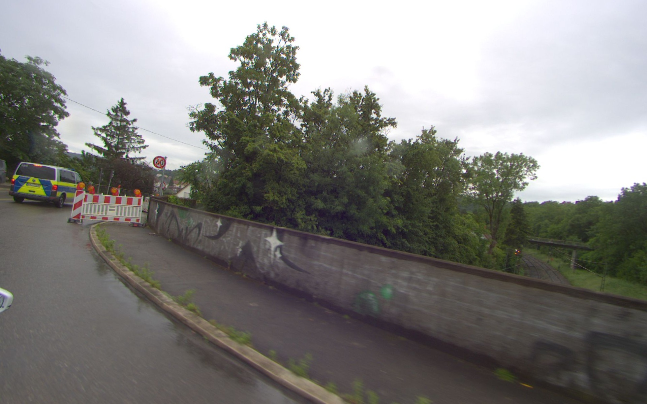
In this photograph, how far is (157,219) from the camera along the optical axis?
10.9 metres

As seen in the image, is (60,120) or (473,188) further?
(473,188)

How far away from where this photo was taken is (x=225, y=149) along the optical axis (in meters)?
23.5

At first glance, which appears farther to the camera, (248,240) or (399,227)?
(399,227)

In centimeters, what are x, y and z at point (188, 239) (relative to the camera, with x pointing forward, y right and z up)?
(848, -348, -69)

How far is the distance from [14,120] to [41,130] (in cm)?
544

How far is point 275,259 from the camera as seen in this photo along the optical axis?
5.84m

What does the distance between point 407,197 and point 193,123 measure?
56.1ft

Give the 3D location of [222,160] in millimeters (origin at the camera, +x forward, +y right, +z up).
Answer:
(21963, -6774, 3205)

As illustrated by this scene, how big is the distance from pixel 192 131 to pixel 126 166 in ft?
70.8

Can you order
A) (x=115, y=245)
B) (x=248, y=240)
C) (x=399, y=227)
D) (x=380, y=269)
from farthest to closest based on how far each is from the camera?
(x=399, y=227) > (x=115, y=245) > (x=248, y=240) > (x=380, y=269)

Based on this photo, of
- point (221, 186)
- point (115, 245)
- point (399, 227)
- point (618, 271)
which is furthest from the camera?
point (618, 271)

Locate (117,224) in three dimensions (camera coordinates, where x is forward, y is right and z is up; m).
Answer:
(13.06, -8.15, -0.50)

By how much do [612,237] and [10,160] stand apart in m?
103

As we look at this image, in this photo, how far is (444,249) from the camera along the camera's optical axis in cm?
3447

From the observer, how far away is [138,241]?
9091 millimetres

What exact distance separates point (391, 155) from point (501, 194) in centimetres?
3344

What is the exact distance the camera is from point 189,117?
881 inches

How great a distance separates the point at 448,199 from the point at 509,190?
22513 millimetres

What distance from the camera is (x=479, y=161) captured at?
52459 millimetres

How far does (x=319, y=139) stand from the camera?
21.9 meters

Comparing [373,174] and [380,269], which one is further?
[373,174]

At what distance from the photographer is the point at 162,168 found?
53.7ft
